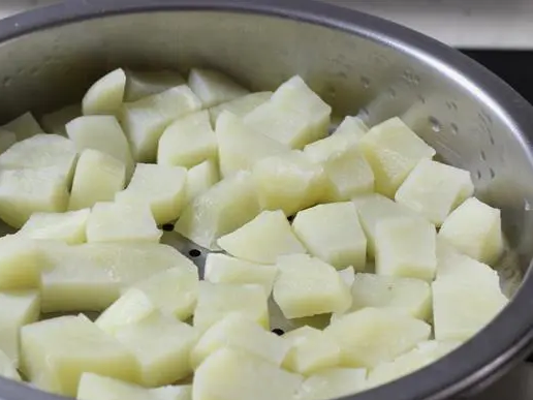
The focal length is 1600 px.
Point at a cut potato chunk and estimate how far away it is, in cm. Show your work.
Location: (71, 354)
Edge pixels: (21, 349), (135, 360)
Size in pixels = sqrt((135 - 21)^2 + (360 - 349)^2) = 115 px
Real size: about 4.2 cm
Depth = focal length * real size / size in pixels = 1600 * 4.2 / 115 = 58.4 cm
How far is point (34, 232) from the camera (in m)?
0.652
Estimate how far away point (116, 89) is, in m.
0.705
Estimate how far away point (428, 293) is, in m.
0.629
